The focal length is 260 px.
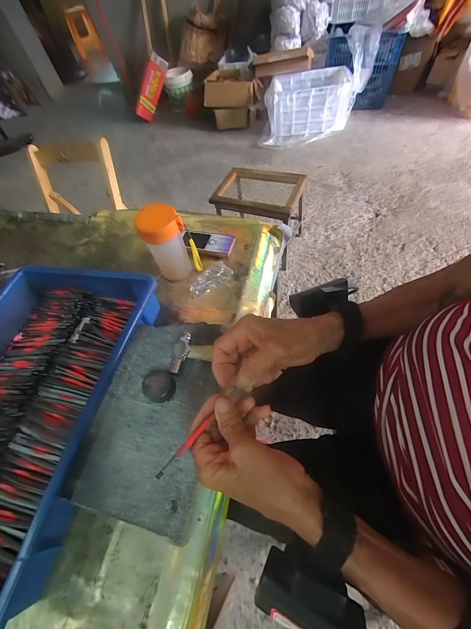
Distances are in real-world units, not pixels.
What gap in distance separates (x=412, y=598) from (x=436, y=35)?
2.730 m

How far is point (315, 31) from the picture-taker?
181.1 cm

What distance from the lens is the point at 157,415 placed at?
0.318 m

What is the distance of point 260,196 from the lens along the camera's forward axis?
1.577 metres

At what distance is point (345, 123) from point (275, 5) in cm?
88.8

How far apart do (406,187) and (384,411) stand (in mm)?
1568

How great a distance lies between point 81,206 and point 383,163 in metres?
2.047

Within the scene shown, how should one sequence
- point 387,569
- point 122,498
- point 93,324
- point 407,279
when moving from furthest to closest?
point 407,279 → point 93,324 → point 122,498 → point 387,569

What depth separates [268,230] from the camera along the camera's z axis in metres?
0.577

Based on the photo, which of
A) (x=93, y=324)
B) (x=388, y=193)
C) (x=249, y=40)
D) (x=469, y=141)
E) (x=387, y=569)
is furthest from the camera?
(x=249, y=40)

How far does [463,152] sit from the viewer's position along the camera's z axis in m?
1.488

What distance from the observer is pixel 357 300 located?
3.524 ft

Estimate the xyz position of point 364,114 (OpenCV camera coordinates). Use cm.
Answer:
(94.7, -147.0, 192.0)

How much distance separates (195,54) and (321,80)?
101.8 cm

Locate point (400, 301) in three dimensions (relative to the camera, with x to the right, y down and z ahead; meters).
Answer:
(0.186, -0.015, 0.294)

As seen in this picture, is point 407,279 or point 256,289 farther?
point 407,279

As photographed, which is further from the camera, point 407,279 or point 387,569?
point 407,279

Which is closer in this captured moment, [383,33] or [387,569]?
[387,569]

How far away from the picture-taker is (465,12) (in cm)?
159.9

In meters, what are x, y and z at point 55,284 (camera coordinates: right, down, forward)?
(-0.337, -0.057, 0.475)

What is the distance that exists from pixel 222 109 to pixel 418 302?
88.09 inches

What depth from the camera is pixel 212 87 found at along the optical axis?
1824mm

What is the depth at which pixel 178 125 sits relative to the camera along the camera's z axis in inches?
89.97
